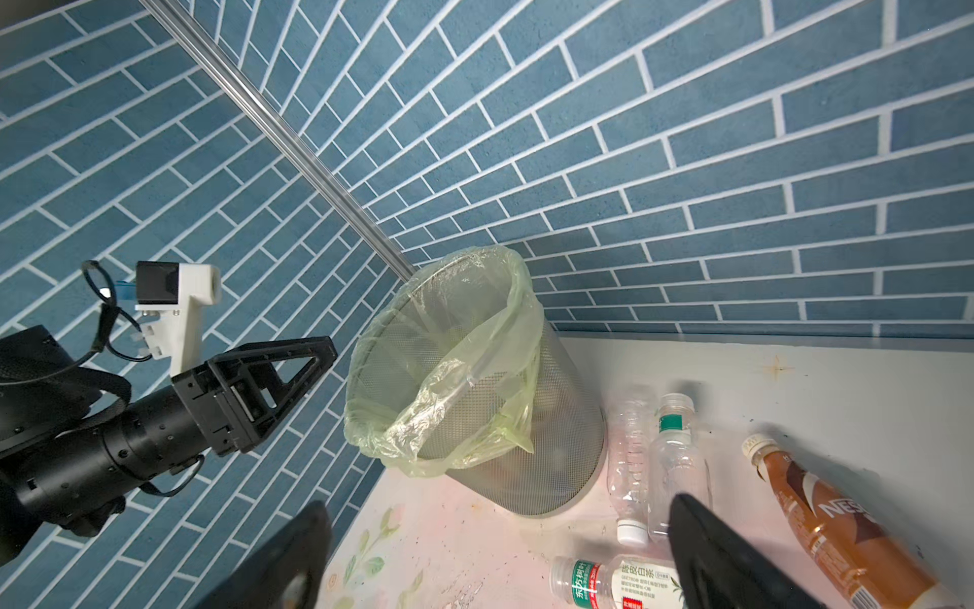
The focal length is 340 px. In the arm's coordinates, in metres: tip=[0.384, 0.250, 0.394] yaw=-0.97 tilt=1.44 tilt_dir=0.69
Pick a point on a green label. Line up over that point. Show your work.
Green label: pixel (586, 569)
Where the gripper would land: below the image
Gap right in the image ≈ -0.093 m
Gap up in the image ≈ 0.105 m
Image right, in the arm's axes = (cos(yaw), sin(yaw)) = (cos(-0.97), sin(-0.97)) = (0.565, -0.825)
Image up, in the arm's axes = (-sin(yaw), cos(yaw)) = (0.825, 0.565)
Move = gap right × image right + gap up × image up = -0.093 × (0.565, -0.825) + 0.105 × (0.825, 0.565) = (0.034, 0.136) m
Target = tip + move = (0.384, 0.250) + (0.034, 0.136) = (0.418, 0.386) m
Length of the move = √(0.034² + 0.136²) = 0.140 m
Lined up before the move (within 0.02 m)? 0.140 ≥ 0.02, so no
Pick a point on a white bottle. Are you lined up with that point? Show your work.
White bottle: pixel (677, 464)
Where the gripper would land: below the image
Gap right in the image ≈ 0.038 m
Gap up in the image ≈ 0.180 m
Image right, in the arm's axes = (cos(yaw), sin(yaw)) = (cos(-0.97), sin(-0.97)) = (0.565, -0.825)
Image up, in the arm's axes = (-sin(yaw), cos(yaw)) = (0.825, 0.565)
Move = gap right × image right + gap up × image up = 0.038 × (0.565, -0.825) + 0.180 × (0.825, 0.565) = (0.170, 0.070) m
Target = tip + move = (0.384, 0.250) + (0.170, 0.070) = (0.554, 0.320) m
Length of the move = √(0.170² + 0.070²) = 0.184 m
Lined up (within 0.02 m)? 0.184 ≥ 0.02, so no
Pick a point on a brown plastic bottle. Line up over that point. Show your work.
Brown plastic bottle: pixel (874, 574)
Where the gripper would land: below the image
Gap right in the image ≈ 0.133 m
Gap up in the image ≈ 0.051 m
Image right, in the arm's axes = (cos(yaw), sin(yaw)) = (cos(-0.97), sin(-0.97)) = (0.565, -0.825)
Image up, in the arm's axes = (-sin(yaw), cos(yaw)) = (0.825, 0.565)
Move = gap right × image right + gap up × image up = 0.133 × (0.565, -0.825) + 0.051 × (0.825, 0.565) = (0.117, -0.081) m
Target = tip + move = (0.384, 0.250) + (0.117, -0.081) = (0.501, 0.169) m
Length of the move = √(0.117² + (-0.081)²) = 0.142 m
Lined up before the move (within 0.02 m)? 0.142 ≥ 0.02, so no
